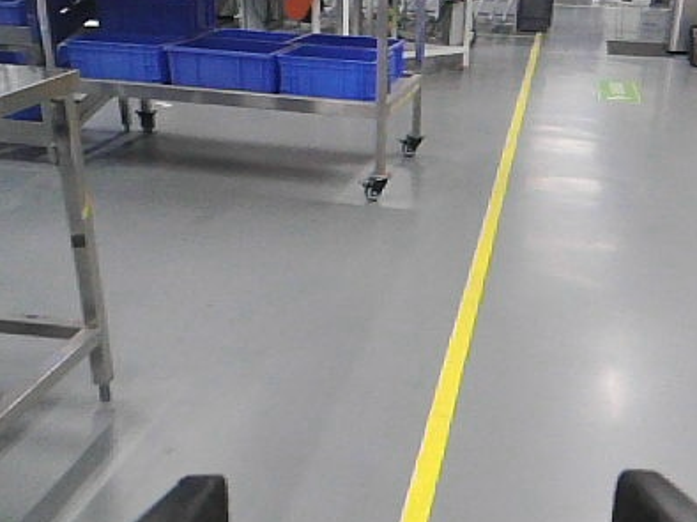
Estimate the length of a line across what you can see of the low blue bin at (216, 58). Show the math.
Physical size: about 47.4 cm
Edges: (168, 54), (277, 64)
Size in pixels = sqrt((277 - 168)^2 + (64 - 54)^2) = 109 px
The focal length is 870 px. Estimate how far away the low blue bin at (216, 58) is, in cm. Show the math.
Distance = focal length * physical size / size in pixels = 870 * 47.4 / 109 = 378.3 cm
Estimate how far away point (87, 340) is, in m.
2.032
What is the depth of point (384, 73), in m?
3.518
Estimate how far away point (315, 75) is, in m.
3.598
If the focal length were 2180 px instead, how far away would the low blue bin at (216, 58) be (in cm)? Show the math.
Distance = focal length * physical size / size in pixels = 2180 * 47.4 / 109 = 948.0 cm
